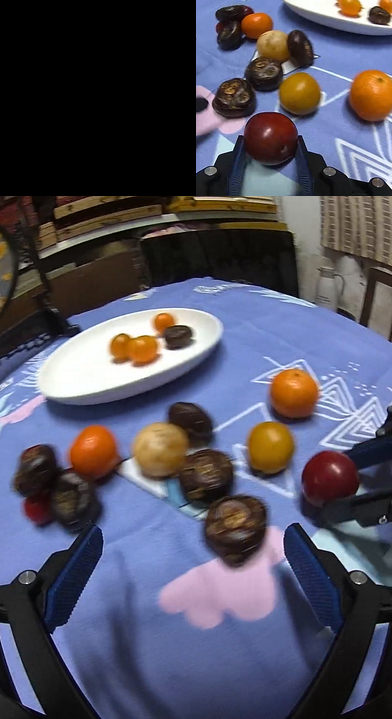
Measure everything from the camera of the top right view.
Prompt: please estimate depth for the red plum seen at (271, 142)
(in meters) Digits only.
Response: 0.100

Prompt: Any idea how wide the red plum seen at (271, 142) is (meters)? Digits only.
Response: 0.037

